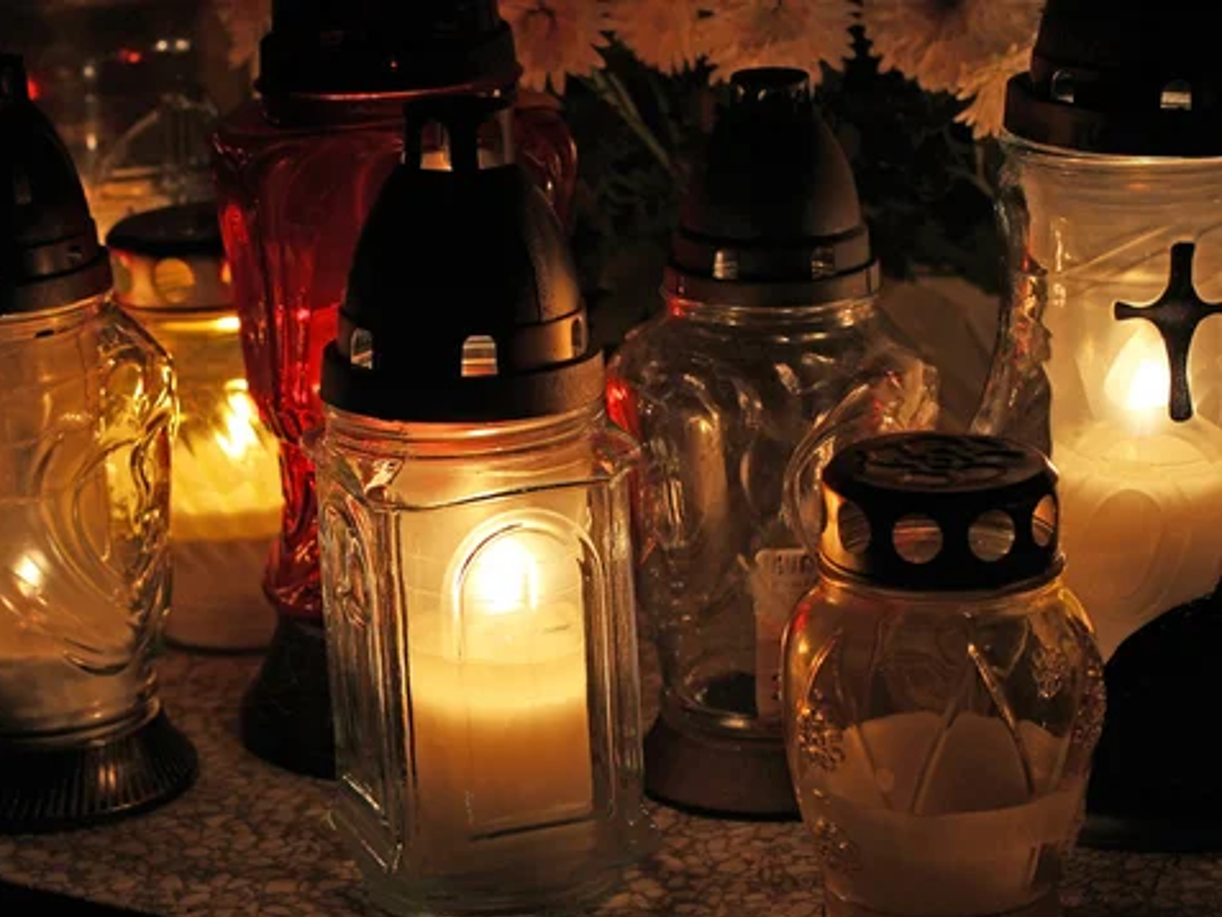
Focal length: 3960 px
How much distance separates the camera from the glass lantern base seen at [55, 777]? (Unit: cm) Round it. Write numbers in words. One hundred thirty-four centimetres
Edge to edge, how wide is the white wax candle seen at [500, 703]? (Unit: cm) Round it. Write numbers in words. Six centimetres
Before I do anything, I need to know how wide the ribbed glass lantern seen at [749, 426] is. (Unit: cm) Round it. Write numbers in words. Ten centimetres
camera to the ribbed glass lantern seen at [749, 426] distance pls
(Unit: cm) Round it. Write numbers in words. One hundred twenty-nine centimetres
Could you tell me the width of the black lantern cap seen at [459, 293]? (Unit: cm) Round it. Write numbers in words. Seven centimetres
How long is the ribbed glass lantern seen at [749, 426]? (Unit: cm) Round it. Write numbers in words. Twenty-four centimetres
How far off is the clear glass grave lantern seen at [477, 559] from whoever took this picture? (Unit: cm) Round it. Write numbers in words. One hundred twenty-two centimetres
